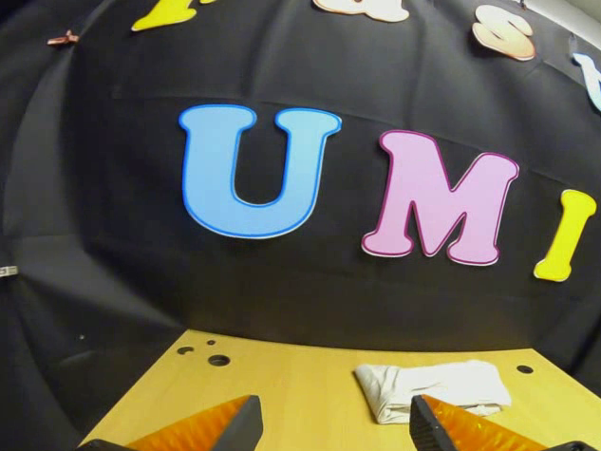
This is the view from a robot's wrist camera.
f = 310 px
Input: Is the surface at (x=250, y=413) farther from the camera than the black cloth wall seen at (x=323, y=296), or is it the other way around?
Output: the black cloth wall seen at (x=323, y=296)
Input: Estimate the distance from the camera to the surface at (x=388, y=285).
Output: 679 millimeters
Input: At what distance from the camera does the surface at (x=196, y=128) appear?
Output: 617 millimeters
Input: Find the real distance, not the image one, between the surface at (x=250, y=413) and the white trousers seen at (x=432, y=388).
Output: 607 millimeters
